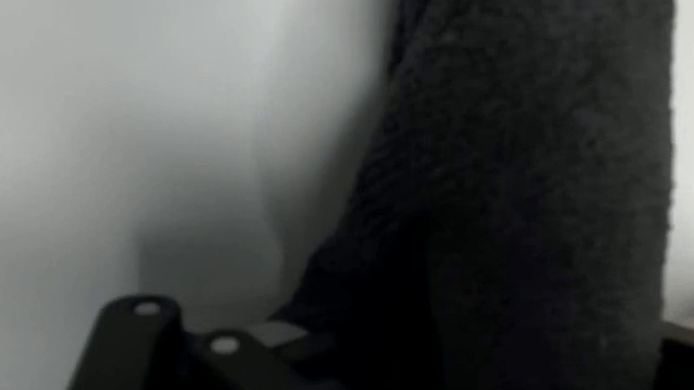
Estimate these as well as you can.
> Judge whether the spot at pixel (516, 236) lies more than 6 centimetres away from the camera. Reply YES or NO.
YES
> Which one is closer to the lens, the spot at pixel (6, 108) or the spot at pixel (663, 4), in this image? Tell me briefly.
The spot at pixel (663, 4) is closer.
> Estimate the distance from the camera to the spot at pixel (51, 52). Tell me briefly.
Around 15.5 centimetres.
